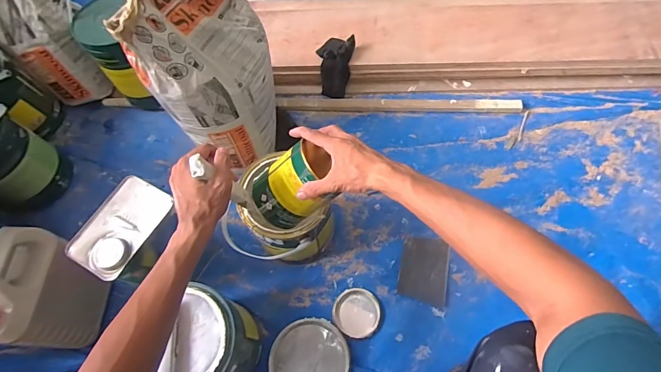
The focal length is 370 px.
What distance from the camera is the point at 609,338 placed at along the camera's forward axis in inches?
9.89

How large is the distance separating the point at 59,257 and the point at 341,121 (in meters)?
0.623

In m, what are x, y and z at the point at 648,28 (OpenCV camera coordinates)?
(0.800, -0.395, 0.921)

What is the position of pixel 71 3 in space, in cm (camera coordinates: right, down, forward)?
(-56.0, -39.5, 82.4)

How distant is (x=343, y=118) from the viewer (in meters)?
0.933

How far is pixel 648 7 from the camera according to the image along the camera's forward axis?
974 mm

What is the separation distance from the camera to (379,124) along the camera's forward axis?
36.09 inches

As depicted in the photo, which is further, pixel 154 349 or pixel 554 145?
pixel 554 145

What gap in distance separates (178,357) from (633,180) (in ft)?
3.197

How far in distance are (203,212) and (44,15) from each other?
0.650 meters

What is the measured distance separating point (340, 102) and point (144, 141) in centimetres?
49.1

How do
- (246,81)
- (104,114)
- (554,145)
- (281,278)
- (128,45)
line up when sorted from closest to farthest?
(128,45)
(246,81)
(281,278)
(554,145)
(104,114)

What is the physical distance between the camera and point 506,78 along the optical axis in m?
0.928

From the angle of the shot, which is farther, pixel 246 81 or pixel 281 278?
pixel 281 278

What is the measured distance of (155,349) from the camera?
410mm

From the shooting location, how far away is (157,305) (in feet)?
1.373

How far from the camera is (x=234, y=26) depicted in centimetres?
67.1

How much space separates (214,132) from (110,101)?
42.1cm

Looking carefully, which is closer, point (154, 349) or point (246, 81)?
point (154, 349)

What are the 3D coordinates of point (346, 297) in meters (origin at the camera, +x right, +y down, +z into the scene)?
(0.033, 0.226, 0.753)

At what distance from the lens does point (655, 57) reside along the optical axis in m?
0.875

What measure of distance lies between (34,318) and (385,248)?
616 millimetres

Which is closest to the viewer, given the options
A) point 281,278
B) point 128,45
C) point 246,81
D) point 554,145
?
point 128,45
